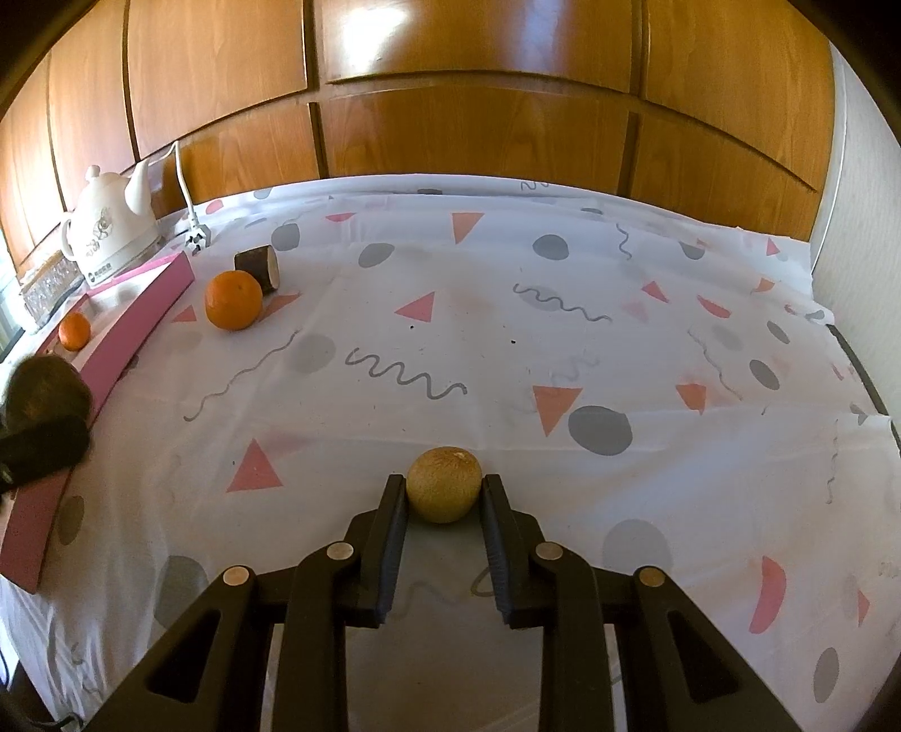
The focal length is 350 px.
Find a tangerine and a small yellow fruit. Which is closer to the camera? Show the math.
Tangerine: at (232, 298), depth ≈ 18.0 cm
Small yellow fruit: at (445, 476), depth ≈ 10.9 cm
Comparison: 10.9 < 18.0
Answer: small yellow fruit
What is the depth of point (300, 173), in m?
0.369
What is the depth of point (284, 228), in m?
0.268
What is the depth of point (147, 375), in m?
0.166
